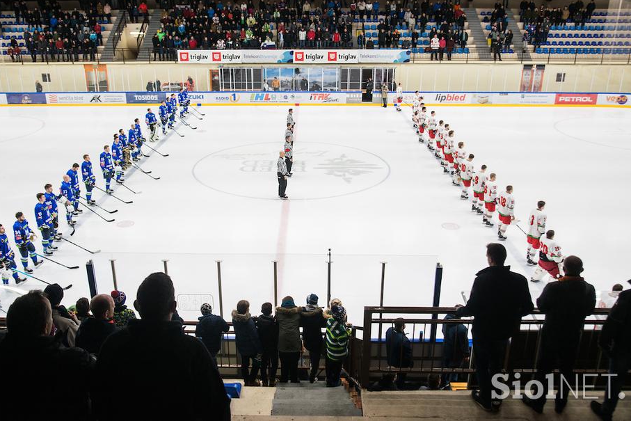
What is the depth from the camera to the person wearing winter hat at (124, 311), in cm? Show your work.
Edge pixels: (111, 292), (128, 323)
Actual size parallel to the image plane: about 30.5 cm
Apparent size = sqrt((128 - 111)^2 + (323 - 292)^2) = 35 px
Focal length: about 500 px
Depth = focal length * actual size / apparent size = 500 * 30.5 / 35 = 435.7 cm
